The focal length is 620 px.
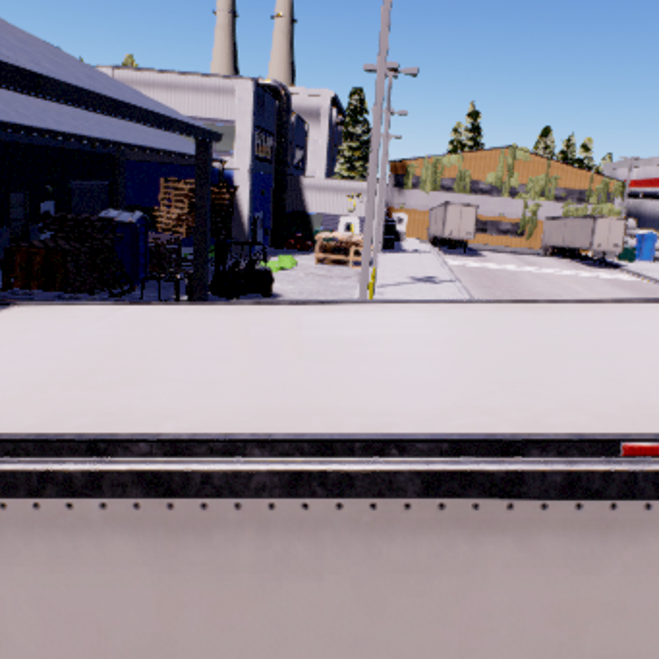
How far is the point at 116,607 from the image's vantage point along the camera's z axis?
2.37m

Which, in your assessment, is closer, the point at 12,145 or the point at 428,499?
the point at 428,499

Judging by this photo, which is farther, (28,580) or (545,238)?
(545,238)

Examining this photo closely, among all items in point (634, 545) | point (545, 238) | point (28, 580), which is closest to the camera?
point (634, 545)

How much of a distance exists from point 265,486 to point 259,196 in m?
39.9

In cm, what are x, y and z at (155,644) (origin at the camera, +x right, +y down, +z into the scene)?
(-64, 118, 239)

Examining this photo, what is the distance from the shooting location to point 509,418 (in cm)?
231

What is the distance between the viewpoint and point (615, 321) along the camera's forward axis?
153 inches

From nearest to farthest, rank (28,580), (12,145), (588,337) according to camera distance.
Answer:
(28,580)
(588,337)
(12,145)

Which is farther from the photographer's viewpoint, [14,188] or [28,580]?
[14,188]

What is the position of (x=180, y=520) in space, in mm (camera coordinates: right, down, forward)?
(-522, 684, 2263)

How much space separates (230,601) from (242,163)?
36.1 meters

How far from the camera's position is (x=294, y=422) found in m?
2.35

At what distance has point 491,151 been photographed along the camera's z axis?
2445 inches

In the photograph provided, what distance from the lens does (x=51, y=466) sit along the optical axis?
2.25 m

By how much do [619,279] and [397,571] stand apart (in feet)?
150

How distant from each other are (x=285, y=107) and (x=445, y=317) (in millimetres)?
40901

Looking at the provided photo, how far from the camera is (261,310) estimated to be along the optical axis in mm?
4564

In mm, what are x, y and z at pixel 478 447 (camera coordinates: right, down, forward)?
(528, 413, 2137)

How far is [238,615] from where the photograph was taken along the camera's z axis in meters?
2.33

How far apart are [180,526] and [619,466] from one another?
5.11ft

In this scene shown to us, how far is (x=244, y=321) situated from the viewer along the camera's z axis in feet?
13.7

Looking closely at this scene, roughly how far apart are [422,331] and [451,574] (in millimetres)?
1786
